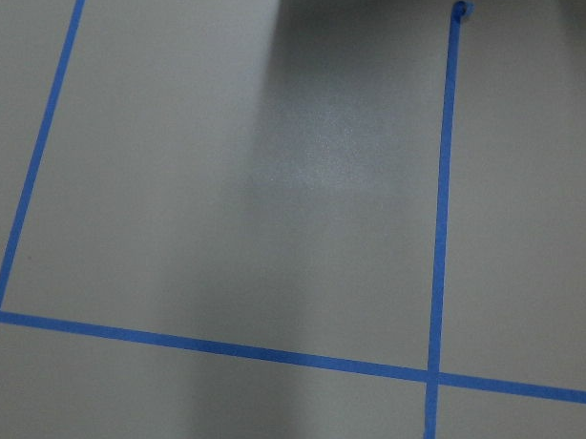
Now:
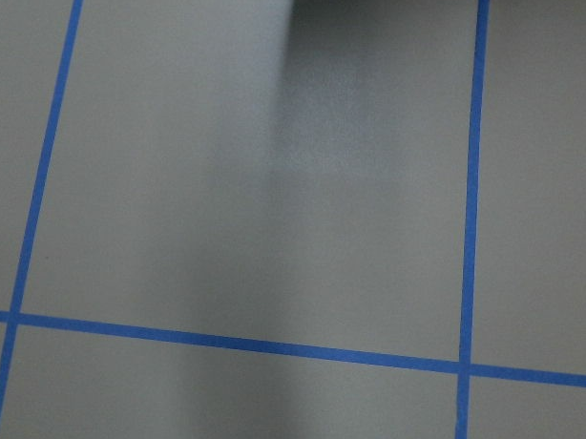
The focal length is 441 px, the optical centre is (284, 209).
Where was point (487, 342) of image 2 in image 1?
[456, 351]
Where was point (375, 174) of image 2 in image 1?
[349, 185]
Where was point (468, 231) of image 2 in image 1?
[438, 242]
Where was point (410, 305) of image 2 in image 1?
[381, 313]
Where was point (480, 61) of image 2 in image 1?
[452, 81]
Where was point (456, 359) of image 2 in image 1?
[425, 368]
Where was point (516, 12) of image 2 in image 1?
[487, 37]
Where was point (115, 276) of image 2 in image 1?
[94, 277]
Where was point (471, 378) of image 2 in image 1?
[439, 387]
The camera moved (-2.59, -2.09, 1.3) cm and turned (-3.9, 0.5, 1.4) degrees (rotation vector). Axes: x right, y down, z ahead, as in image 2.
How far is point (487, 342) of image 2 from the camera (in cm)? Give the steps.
Same point in image 1: (456, 351)
Lens distortion: small
With the camera's turn undone = (456, 351) rotated by (3.9, -0.5, -1.4) degrees = (451, 314)
Disparity in x = 451 - 487 = -36 px
Pixels from centre = 451 - 284 = 167 px
Depth = (focal length × move right - pixels from centre × move ahead) / disparity = (441 × (-2.59) - 167 × 1.3) / (-36) = (-1142.19 - 217.1) / (-36) = -1359.29 / (-36) = 37.8 cm
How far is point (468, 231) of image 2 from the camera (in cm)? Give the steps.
Same point in image 1: (438, 242)
Lens distortion: small
With the camera's turn undone = (438, 242) rotated by (3.9, -0.5, -1.4) degrees = (434, 208)
Disparity in x = 434 - 468 = -34 px
Pixels from centre = 434 - 284 = 150 px
Depth = (focal length × move right - pixels from centre × move ahead) / disparity = (441 × (-2.59) - 150 × 1.3) / (-34) = (-1142.19 - 195) / (-34) = -1337.19 / (-34) = 39.3 cm
